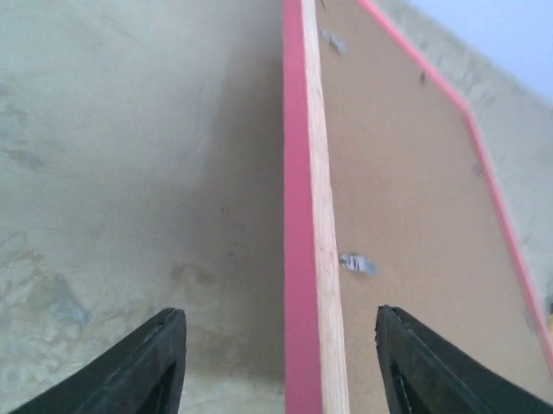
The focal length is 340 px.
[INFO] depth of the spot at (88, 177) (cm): 23
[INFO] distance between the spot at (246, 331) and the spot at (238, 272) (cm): 4
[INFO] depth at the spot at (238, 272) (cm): 26
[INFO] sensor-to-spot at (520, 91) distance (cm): 61
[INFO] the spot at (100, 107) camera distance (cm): 25
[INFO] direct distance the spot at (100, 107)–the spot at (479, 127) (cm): 50
